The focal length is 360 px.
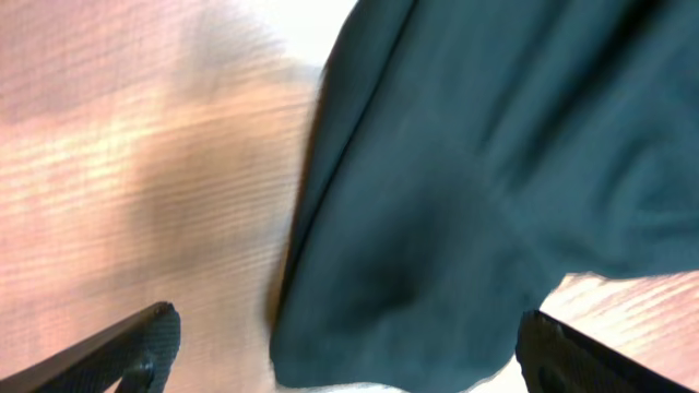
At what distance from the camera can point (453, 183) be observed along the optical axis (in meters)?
0.183

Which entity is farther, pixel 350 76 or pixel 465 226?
pixel 465 226

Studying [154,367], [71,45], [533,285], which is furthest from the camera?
[533,285]

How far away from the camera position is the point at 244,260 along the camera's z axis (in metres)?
0.180

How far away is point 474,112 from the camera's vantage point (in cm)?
17.3

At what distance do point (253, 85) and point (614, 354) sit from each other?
15.1 centimetres

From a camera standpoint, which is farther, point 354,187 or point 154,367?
point 354,187

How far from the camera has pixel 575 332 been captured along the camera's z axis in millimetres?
77

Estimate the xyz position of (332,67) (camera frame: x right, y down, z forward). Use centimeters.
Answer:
(-0.8, -5.8, 15.8)

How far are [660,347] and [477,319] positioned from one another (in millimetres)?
139

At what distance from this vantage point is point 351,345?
204mm

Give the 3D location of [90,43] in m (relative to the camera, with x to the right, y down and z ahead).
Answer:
(-0.106, -0.063, 0.143)

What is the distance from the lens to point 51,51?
0.467 feet

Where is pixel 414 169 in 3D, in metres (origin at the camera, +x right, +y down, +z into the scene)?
(0.032, -0.014, 0.177)

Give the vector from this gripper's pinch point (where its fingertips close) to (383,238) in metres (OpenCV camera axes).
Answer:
(0.018, -0.012, 0.091)

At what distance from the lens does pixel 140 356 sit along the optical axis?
0.258ft

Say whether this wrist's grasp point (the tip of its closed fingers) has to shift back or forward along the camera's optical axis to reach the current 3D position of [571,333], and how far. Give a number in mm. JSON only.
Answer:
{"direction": "back", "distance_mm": 19}

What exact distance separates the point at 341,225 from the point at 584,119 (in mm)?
137

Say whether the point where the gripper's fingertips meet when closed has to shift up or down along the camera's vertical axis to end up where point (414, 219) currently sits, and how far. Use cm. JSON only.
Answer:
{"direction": "up", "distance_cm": 2.2}

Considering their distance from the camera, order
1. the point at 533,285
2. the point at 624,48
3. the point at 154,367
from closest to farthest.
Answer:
the point at 154,367 < the point at 624,48 < the point at 533,285

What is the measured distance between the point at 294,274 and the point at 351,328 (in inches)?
1.85

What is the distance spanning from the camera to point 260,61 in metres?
0.154

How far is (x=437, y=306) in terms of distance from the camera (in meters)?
0.203

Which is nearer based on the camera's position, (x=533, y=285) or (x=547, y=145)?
(x=547, y=145)

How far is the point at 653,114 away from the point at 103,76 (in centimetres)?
26.6

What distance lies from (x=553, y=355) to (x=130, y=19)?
18.4cm

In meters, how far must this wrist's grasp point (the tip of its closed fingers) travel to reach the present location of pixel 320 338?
0.115
